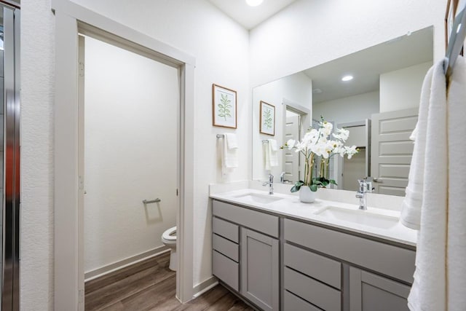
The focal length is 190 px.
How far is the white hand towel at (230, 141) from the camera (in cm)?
193.6
